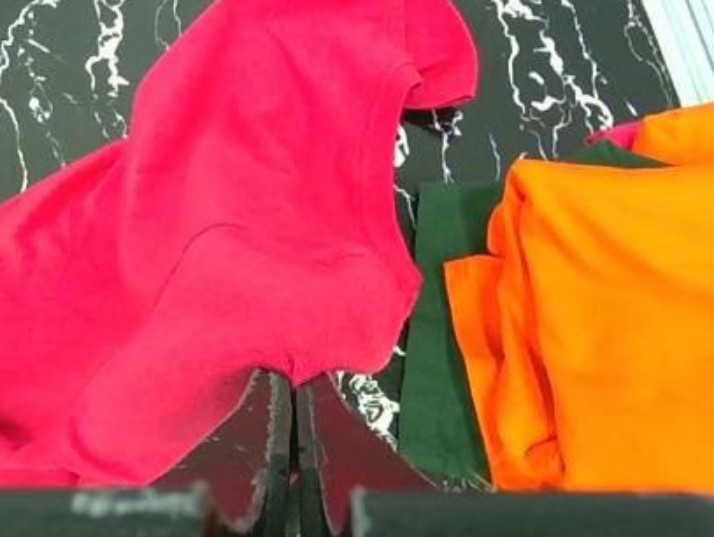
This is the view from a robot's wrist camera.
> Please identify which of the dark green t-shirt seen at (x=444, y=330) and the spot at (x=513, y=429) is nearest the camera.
the spot at (x=513, y=429)
